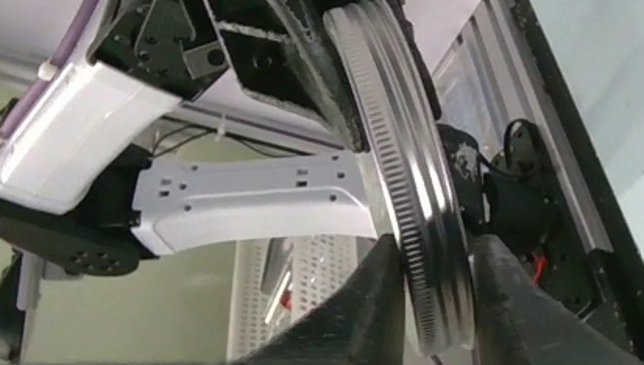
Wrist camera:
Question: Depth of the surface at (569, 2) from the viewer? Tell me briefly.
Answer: The surface at (569, 2) lies at roughly 59.2cm from the camera.

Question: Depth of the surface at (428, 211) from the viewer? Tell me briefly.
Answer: The surface at (428, 211) lies at roughly 12.2cm from the camera.

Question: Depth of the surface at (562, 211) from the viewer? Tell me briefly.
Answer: The surface at (562, 211) lies at roughly 52.2cm from the camera.

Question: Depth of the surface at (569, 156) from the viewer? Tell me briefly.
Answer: The surface at (569, 156) lies at roughly 54.2cm from the camera.

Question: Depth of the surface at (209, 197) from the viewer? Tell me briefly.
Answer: The surface at (209, 197) lies at roughly 51.3cm from the camera.

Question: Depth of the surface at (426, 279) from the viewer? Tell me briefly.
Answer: The surface at (426, 279) lies at roughly 12.3cm from the camera.

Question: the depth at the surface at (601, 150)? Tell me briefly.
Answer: The surface at (601, 150) is at a depth of 51.0cm.

